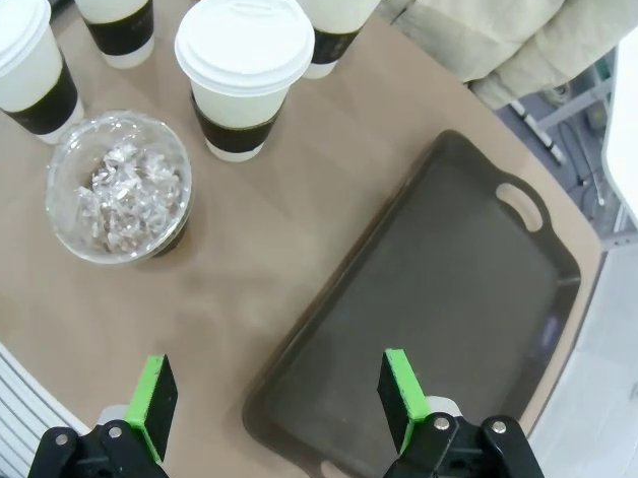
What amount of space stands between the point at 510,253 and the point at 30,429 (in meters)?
0.584

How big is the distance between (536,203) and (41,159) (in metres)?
0.575

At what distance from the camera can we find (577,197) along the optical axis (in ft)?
5.845

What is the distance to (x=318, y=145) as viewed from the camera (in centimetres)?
37.7

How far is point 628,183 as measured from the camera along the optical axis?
55.4 cm

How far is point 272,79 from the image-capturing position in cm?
20.4

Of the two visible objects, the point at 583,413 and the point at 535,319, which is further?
the point at 583,413

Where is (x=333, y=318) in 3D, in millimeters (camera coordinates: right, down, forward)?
(14, 76, 349)

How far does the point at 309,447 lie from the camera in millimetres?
318

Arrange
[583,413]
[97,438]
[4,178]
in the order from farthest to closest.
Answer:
1. [583,413]
2. [4,178]
3. [97,438]

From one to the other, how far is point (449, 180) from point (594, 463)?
1.518 metres

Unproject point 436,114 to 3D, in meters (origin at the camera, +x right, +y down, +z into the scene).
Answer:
(0.145, -0.155, 0.424)

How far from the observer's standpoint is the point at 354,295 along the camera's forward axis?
1.174ft

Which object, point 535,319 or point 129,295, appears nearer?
point 129,295

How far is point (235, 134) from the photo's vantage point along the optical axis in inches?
10.95

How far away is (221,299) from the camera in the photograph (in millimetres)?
329

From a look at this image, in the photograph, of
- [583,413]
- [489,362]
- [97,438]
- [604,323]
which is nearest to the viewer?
[97,438]

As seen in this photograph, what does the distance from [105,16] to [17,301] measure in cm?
28.4

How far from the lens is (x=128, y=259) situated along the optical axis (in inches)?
7.09

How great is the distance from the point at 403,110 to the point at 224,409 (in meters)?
0.379

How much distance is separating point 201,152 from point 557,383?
6.185ft

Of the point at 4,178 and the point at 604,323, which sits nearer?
the point at 4,178

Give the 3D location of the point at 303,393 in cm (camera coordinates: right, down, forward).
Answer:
(-1.5, 14.7, 33.0)
